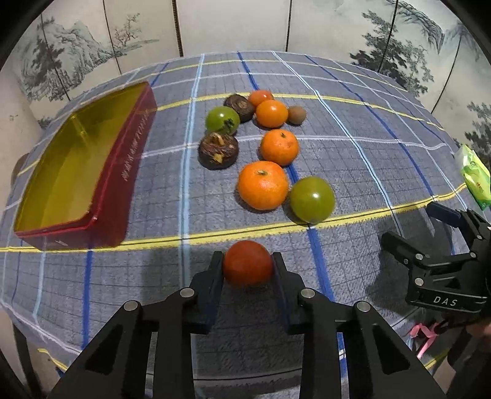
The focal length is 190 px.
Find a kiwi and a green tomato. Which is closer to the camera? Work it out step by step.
Kiwi: pixel (296, 115), depth ≈ 20.3 cm
Green tomato: pixel (311, 199), depth ≈ 12.8 cm
Comparison: 12.8 < 20.3
Closer: green tomato
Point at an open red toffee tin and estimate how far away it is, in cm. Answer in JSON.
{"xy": [113, 171], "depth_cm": 12.9}
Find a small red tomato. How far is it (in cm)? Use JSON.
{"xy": [247, 267], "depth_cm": 9.8}
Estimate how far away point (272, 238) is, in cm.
14.4
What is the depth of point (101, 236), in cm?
11.9
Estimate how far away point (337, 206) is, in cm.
15.9
